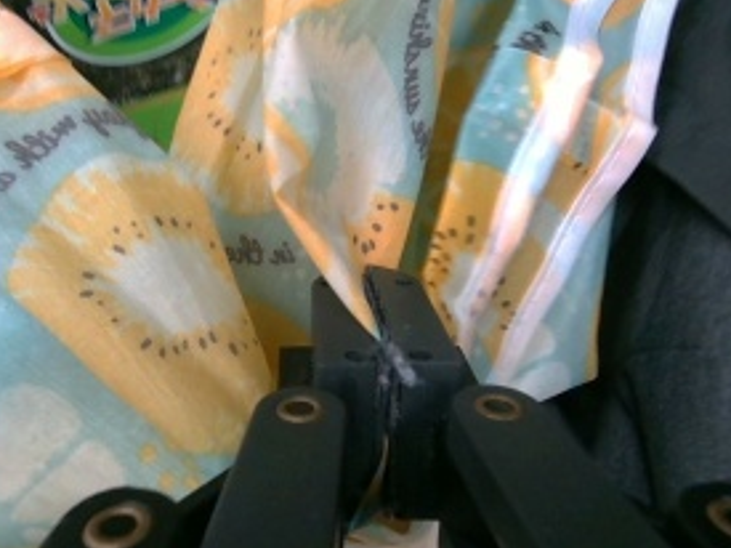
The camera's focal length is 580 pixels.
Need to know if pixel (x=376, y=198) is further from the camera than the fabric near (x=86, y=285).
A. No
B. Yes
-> B
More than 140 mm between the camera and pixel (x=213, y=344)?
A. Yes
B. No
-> B
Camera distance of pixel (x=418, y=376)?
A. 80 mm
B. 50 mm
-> A
